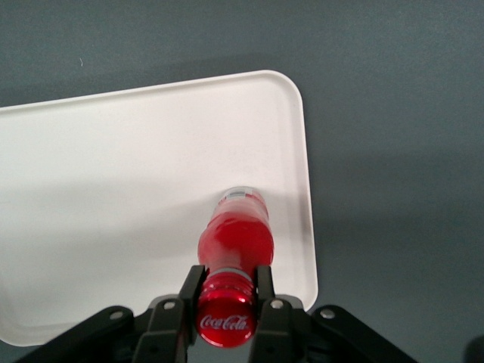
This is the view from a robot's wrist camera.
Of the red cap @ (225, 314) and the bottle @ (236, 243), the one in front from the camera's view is the red cap.
